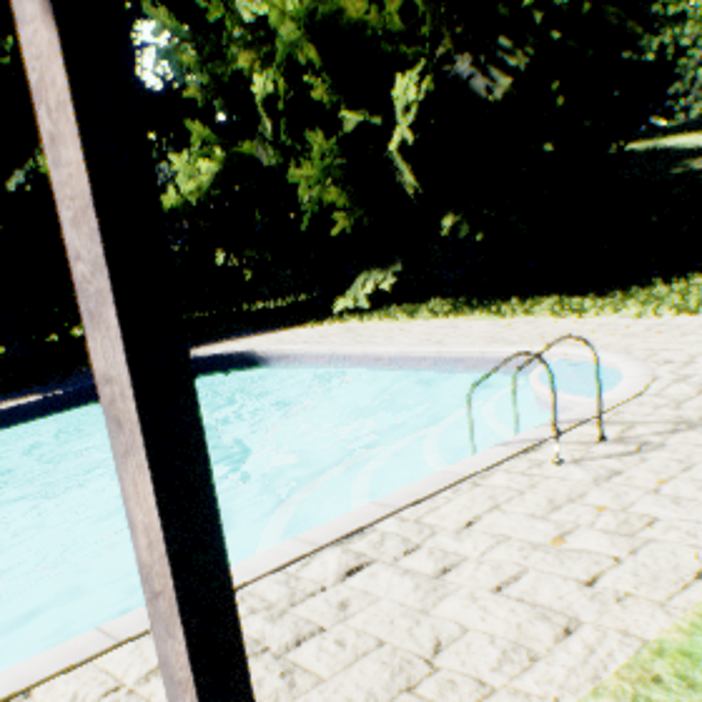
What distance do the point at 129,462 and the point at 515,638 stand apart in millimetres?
3104

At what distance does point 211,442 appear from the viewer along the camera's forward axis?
16.6m

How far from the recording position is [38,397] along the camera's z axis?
46.9 ft

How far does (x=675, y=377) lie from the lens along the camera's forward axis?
30.8 ft

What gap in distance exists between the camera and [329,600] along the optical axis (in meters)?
4.87

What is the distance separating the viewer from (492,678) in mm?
3861

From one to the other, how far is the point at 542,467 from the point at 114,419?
18.5ft

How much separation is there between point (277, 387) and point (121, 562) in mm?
5539

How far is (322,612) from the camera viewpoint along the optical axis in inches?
186

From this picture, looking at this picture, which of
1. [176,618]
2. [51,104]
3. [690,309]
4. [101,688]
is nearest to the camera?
[51,104]

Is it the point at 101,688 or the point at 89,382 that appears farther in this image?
the point at 89,382

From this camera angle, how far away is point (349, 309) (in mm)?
20307

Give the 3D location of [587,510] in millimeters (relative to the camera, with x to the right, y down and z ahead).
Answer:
(1647, 1172, 5867)

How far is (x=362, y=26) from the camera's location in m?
17.5

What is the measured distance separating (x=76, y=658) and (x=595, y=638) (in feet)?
9.46

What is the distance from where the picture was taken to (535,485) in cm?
651

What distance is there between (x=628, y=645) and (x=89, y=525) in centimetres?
1135

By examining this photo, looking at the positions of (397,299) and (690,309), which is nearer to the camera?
(690,309)

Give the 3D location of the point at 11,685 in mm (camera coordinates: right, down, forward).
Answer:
(-1928, 1902, 4130)

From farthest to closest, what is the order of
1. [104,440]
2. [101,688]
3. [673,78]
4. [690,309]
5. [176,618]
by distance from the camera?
[673,78] > [104,440] > [690,309] > [101,688] > [176,618]

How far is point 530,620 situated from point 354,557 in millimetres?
1456

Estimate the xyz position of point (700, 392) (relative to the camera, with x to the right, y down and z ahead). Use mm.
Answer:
(3442, 497, 8620)

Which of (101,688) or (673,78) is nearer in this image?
(101,688)
